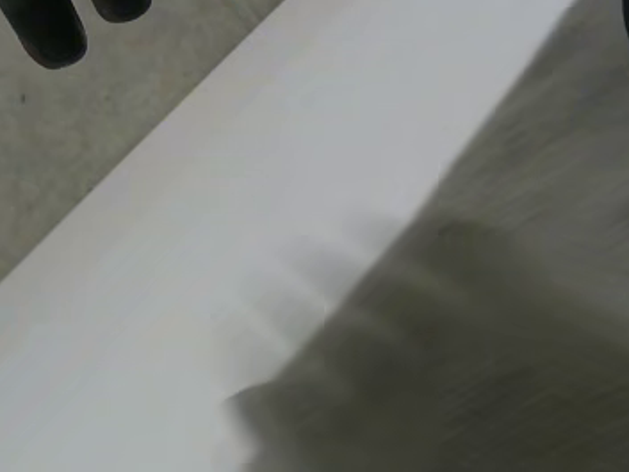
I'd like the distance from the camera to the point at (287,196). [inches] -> The point at (287,196) sits about 14.6 in away.
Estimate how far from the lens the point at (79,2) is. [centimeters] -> It's roughly 61.0 cm from the lens.
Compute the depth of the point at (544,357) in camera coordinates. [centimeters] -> That's 20.1 cm.
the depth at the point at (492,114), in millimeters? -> I'd estimate 299 mm.
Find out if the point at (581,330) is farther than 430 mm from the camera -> No
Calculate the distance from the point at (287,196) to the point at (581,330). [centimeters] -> roughly 19.9 cm
